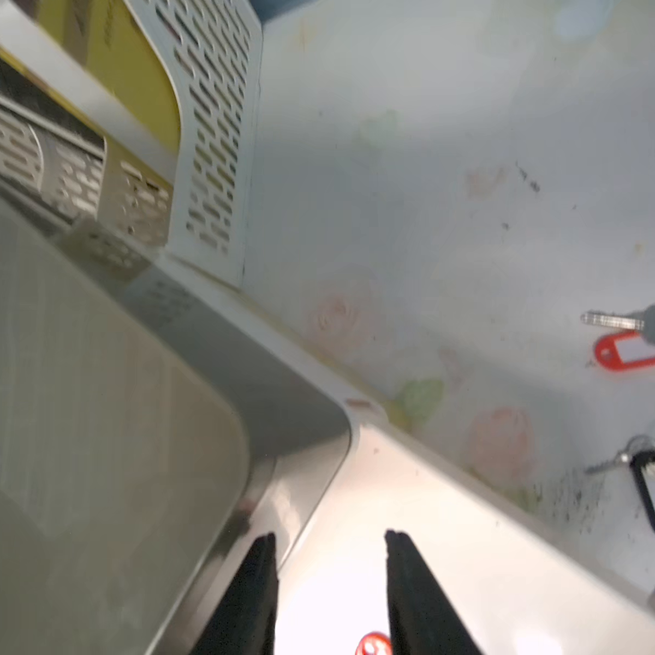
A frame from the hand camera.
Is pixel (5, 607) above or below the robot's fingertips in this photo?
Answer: below
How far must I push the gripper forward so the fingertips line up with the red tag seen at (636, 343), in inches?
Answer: 5.8
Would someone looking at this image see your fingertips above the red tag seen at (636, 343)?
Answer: no
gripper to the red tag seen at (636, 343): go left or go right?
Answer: right
